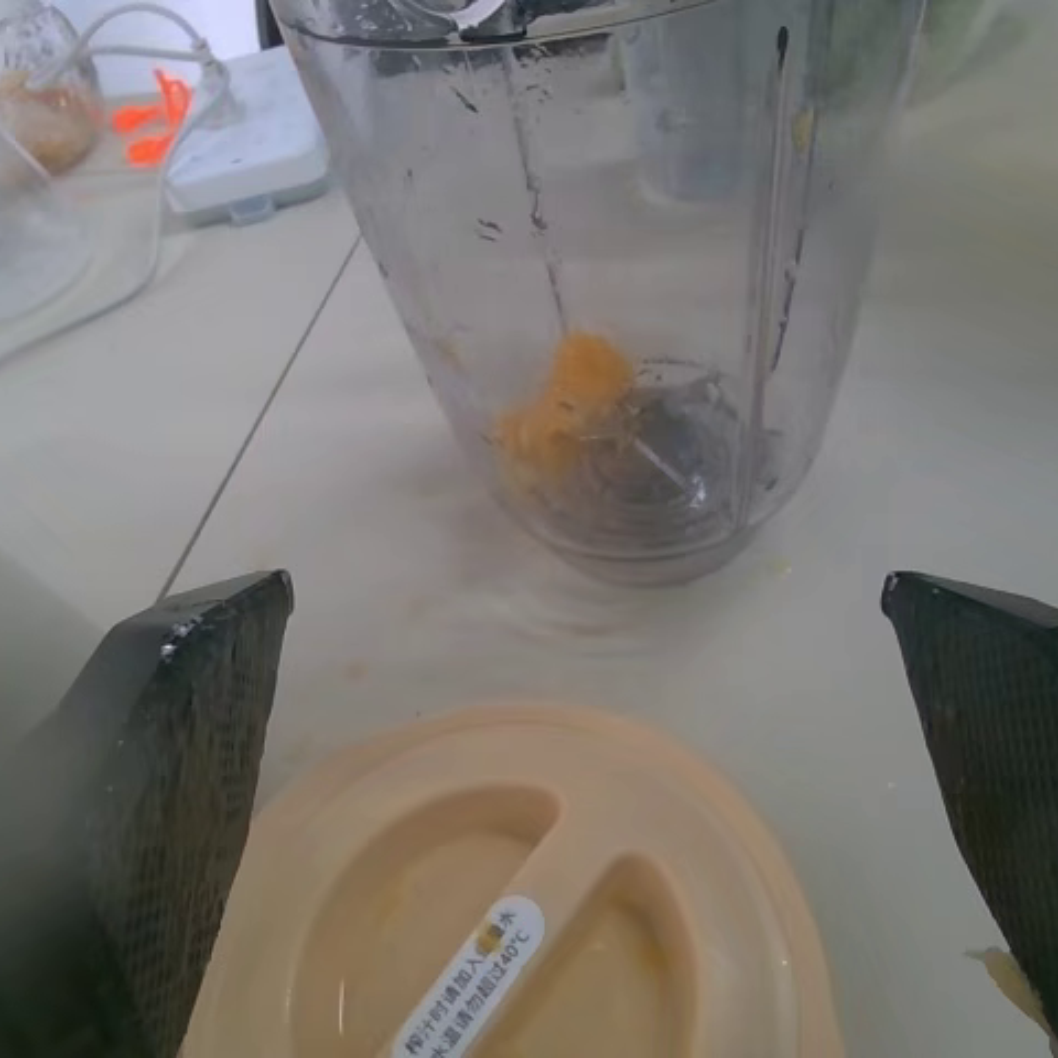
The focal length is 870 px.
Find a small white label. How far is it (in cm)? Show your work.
Position in the image: (448, 1019)
Endpoints: (449, 968), (498, 1005)
Span in the image = √((498 - 449)² + (1005 - 968)²) = 61 px
Real span ≈ 1.1 cm
Distance = focal length × real span / span in the image = 870 × 1.1 / 61 = 15.7 cm
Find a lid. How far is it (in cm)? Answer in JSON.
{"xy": [505, 880], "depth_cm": 18.5}
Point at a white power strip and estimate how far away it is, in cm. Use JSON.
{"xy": [236, 170], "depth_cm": 44.6}
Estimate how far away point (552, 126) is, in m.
0.135
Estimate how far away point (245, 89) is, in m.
0.518
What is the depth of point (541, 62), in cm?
12.6
